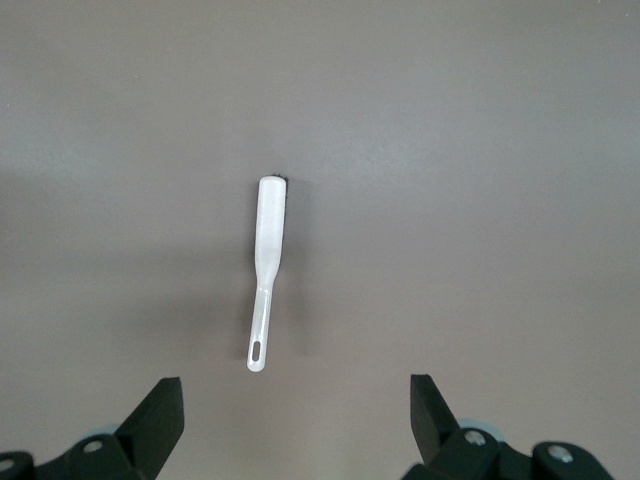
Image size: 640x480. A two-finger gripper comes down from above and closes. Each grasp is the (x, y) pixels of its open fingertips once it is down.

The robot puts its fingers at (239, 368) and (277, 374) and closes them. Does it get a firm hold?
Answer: No

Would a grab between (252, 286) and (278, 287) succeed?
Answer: Yes

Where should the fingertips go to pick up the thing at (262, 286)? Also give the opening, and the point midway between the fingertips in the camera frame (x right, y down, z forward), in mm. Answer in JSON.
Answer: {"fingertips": [[249, 264], [285, 267]], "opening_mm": 55, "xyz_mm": [-83, 37, 588]}

